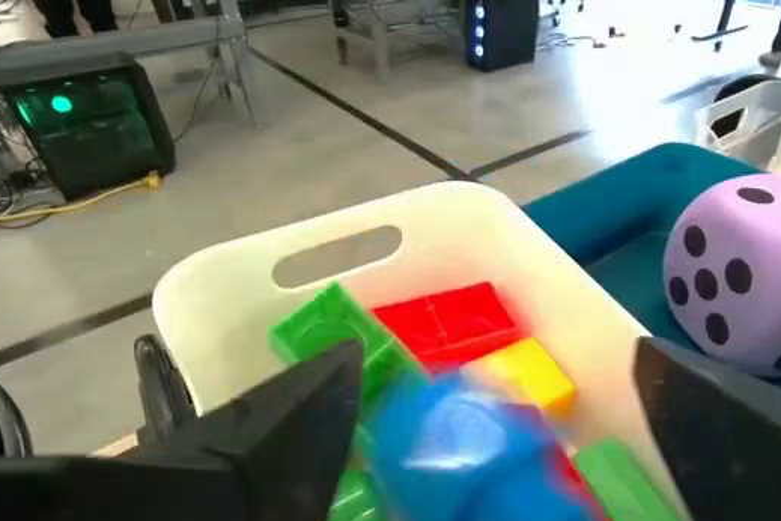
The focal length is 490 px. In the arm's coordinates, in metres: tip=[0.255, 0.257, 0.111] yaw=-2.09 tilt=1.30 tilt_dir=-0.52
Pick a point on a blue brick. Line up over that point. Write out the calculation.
Blue brick: at (459, 453)
Where the gripper would land: (501, 490)
Error right in the picture ≈ -0.011 m
Error up in the picture ≈ 0.010 m
Picture right, in the arm's axes = (cos(yaw), sin(yaw)) = (cos(-2.09), sin(-2.09)) = (-0.496, -0.868)
Picture up, in the arm's axes = (-sin(yaw), cos(yaw)) = (0.868, -0.496)
Move = error right × picture right + error up × picture up = -0.011 × (-0.496, -0.868) + 0.010 × (0.868, -0.496) = (0.014, 0.005) m
New position = tip + move = (0.255, 0.257) + (0.014, 0.005) = (0.269, 0.262) m
Distance to move = √(0.014² + 0.005²) = 0.015 m
Already lined up (within 0.02 m)? 0.015 < 0.02, so yes
